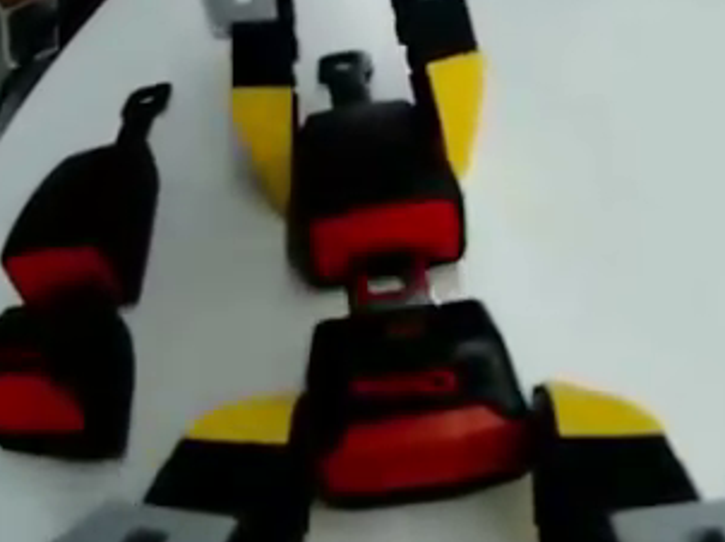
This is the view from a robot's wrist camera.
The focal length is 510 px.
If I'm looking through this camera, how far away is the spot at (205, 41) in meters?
0.304 m
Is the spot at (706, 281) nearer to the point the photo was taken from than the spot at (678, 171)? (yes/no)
yes
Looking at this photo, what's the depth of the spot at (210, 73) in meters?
0.273 m
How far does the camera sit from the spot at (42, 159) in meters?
0.235 m
